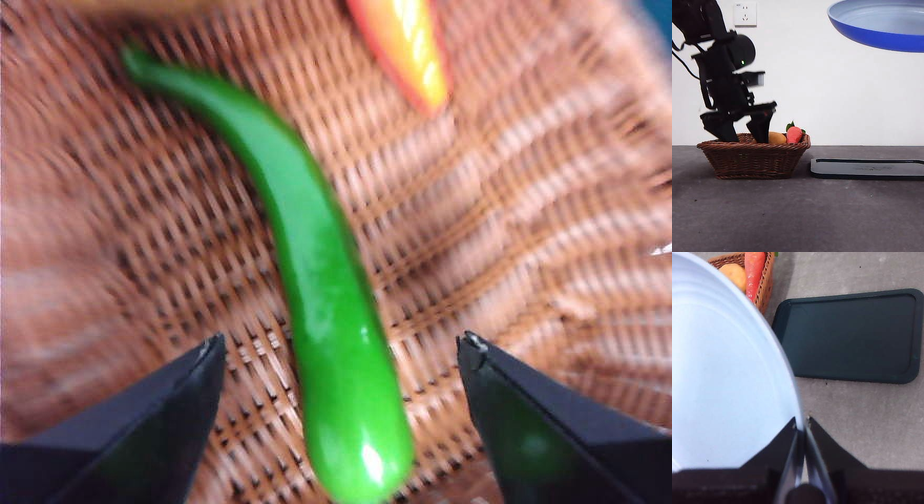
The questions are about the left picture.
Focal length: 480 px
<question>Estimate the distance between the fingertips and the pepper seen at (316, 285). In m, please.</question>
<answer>The fingertips are 0.020 metres from the pepper seen at (316, 285).</answer>
